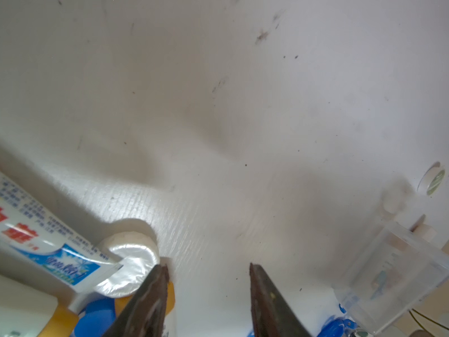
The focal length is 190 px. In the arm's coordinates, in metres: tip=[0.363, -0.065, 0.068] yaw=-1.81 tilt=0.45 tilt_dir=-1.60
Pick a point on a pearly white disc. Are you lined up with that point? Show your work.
Pearly white disc: at (129, 262)
Where the gripper would land: (177, 215)
Offset right in the image: about -0.037 m
Offset up in the image: about -0.020 m
Image right, in the arm's axes = (cos(yaw), sin(yaw)) = (cos(-1.81), sin(-1.81)) = (-0.237, -0.972)
Image up, in the arm's axes = (-sin(yaw), cos(yaw)) = (0.972, -0.237)
Move = offset right * image right + offset up * image up = -0.037 * (-0.237, -0.972) + (-0.020) * (0.972, -0.237) = (-0.011, 0.041) m
Goal = tip + move = (0.363, -0.065) + (-0.011, 0.041) = (0.352, -0.024) m
Length of the move = sqrt((-0.011)^2 + 0.041^2) = 0.042 m
Lined up (within 0.02 m)? 0.042 >= 0.02, so no
